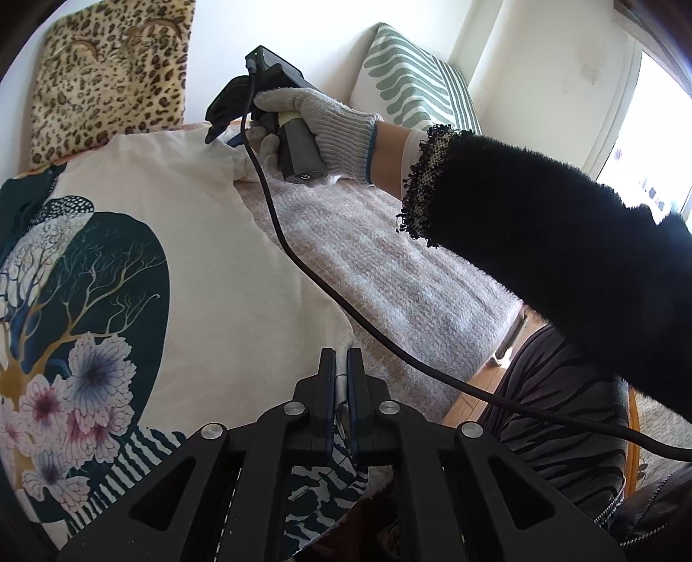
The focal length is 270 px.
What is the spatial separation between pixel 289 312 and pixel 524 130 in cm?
151.4

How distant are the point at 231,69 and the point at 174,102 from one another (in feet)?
0.638

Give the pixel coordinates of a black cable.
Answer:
(346, 302)

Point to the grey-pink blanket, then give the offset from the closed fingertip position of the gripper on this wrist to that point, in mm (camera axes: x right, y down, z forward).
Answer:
(381, 277), offset (34, -42, 90)

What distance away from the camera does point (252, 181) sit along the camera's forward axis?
267 millimetres

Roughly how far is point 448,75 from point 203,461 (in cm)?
117.0

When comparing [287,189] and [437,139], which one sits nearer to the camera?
[437,139]

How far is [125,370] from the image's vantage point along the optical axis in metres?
0.102

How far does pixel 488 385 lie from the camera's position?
24.83 inches

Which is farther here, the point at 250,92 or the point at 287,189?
the point at 287,189

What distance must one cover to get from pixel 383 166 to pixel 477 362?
17.0cm

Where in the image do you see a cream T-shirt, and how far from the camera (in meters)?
[206,241], 0.186 meters

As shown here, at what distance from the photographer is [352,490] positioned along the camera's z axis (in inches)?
4.02

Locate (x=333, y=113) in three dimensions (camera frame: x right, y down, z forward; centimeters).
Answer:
(-0.7, -14.1, 18.5)

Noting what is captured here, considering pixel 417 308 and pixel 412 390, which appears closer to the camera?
pixel 412 390

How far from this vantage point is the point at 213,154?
0.944 ft

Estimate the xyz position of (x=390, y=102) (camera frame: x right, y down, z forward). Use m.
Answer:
(0.144, -0.538, 0.640)

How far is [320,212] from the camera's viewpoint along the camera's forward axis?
26.2cm

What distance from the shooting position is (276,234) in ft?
0.718

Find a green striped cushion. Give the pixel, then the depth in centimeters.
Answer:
[415, 78], 57.5 centimeters

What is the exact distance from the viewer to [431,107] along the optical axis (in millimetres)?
610
